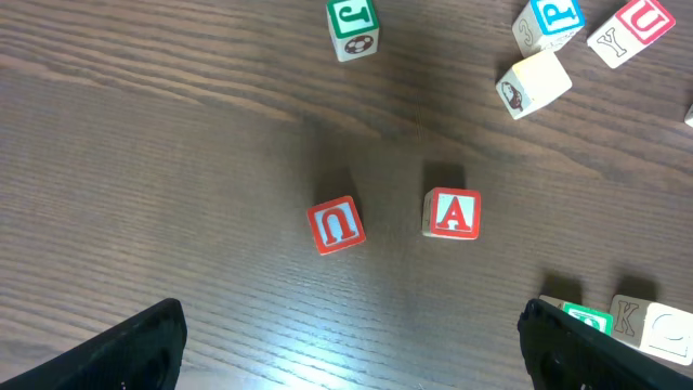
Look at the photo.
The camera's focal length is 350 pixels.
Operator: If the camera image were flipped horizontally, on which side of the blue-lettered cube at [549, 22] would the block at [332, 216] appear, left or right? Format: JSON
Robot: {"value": "right"}
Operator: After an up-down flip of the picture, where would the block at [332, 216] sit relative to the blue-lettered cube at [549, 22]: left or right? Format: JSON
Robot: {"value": "left"}
